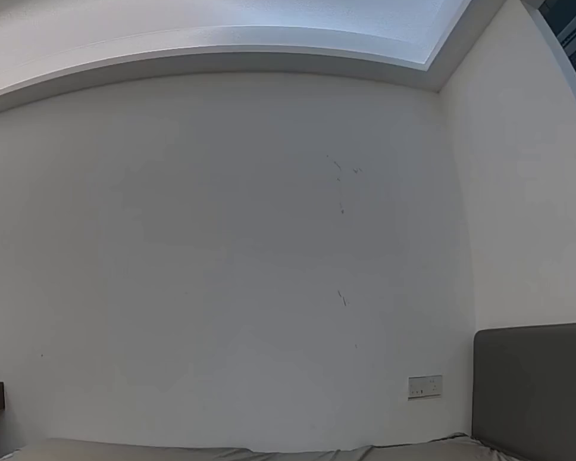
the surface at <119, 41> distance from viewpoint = 167cm
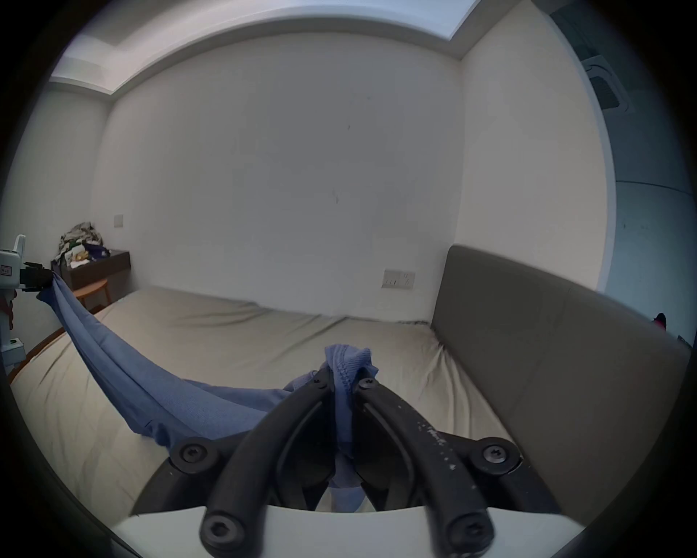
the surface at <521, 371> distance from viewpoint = 43cm
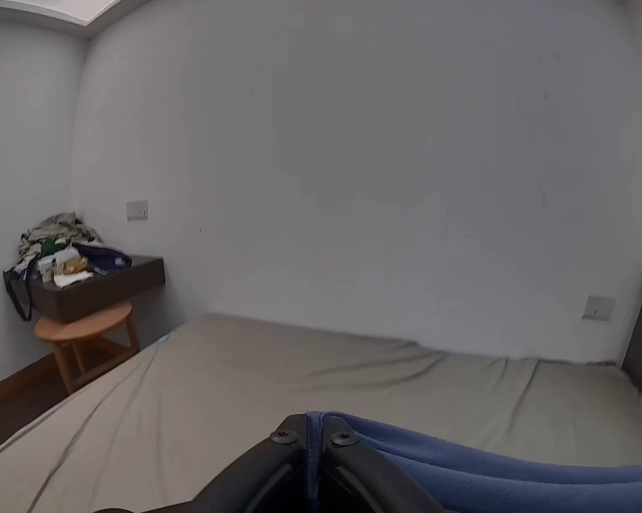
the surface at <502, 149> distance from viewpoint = 85cm
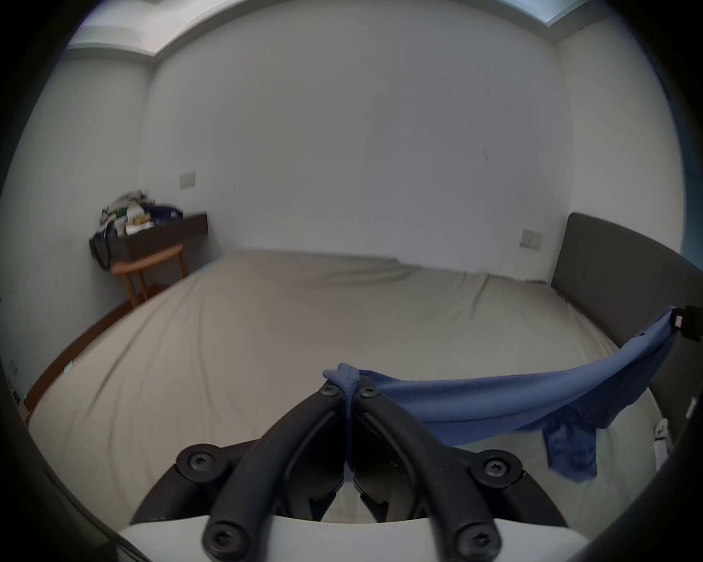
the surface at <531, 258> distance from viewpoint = 95cm
